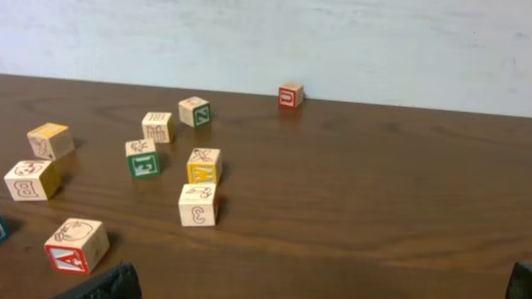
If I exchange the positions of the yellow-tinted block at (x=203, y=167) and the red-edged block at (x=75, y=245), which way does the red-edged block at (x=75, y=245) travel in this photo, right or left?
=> right
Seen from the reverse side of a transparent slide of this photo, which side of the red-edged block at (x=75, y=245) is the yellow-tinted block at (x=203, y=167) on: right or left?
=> left
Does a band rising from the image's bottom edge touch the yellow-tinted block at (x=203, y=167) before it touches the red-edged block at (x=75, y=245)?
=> no
